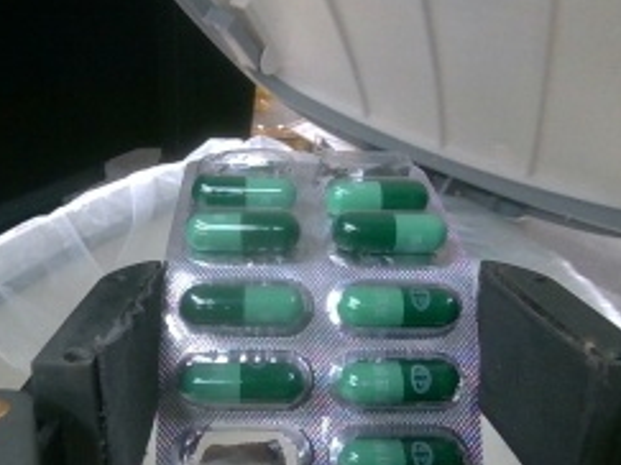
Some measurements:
- foreground pick, the spot at (330, 392) vs the spot at (236, 88): The spot at (330, 392).
- the spot at (402, 330) distance to camera: 9.3 cm.
- straight-line distance the spot at (387, 277) to the spot at (387, 60): 10.8 cm.
- shallower of the spot at (251, 369) and the spot at (387, 60): The spot at (251, 369).
- camera depth of the spot at (387, 277): 9.8 cm.
- the spot at (3, 318) depth estimate: 17.5 cm.
- point-to-point distance the spot at (3, 318)–the spot at (402, 330): 14.3 cm.
- estimated 3D distance, the spot at (251, 369) to the spot at (330, 392): 1.3 cm.
